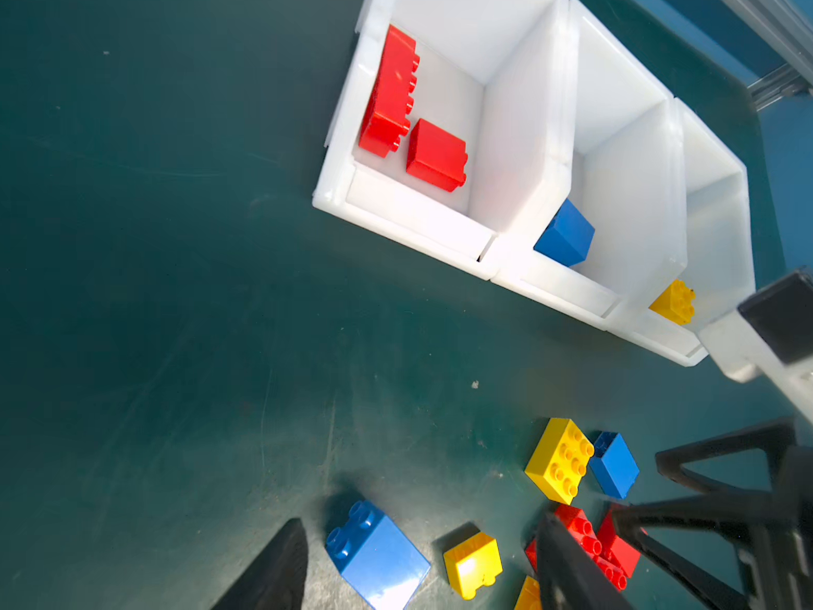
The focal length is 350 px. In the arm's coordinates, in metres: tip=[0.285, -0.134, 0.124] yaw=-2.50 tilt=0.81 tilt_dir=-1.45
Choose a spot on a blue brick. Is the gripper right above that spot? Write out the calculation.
Blue brick: pixel (380, 563)
Spot straight below the gripper: (327, 446)
Offset right in the picture ~ 0.021 m
Offset up in the picture ~ -0.048 m
Picture right, in the arm's axes = (cos(yaw), sin(yaw)) = (cos(-2.50), sin(-2.50)) = (-0.801, -0.598)
Picture up, in the arm's axes = (-sin(yaw), cos(yaw)) = (0.598, -0.801)
Move = offset right * picture right + offset up * picture up = 0.021 * (-0.801, -0.598) + (-0.048) * (0.598, -0.801) = (-0.046, 0.026) m
Goal = tip + move = (0.285, -0.134) + (-0.046, 0.026) = (0.239, -0.108) m
Distance to move = sqrt((-0.046)**2 + 0.026**2) = 0.053 m
Lined up (within 0.02 m)? 0.053 >= 0.02, so no
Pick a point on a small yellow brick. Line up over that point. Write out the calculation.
Small yellow brick: pixel (672, 304)
Spot straight below the gripper: (327, 446)
Offset right in the picture ~ 0.282 m
Offset up in the picture ~ 0.095 m
Picture right, in the arm's axes = (cos(yaw), sin(yaw)) = (cos(-2.50), sin(-2.50)) = (-0.801, -0.598)
Picture up, in the arm's axes = (-sin(yaw), cos(yaw)) = (0.598, -0.801)
Move = offset right * picture right + offset up * picture up = 0.282 * (-0.801, -0.598) + 0.095 * (0.598, -0.801) = (-0.169, -0.245) m
Goal = tip + move = (0.285, -0.134) + (-0.169, -0.245) = (0.116, -0.379) m
Distance to move = sqrt((-0.169)**2 + (-0.245)**2) = 0.298 m
Lined up to begin with (within 0.02 m)? 0.298 >= 0.02, so no
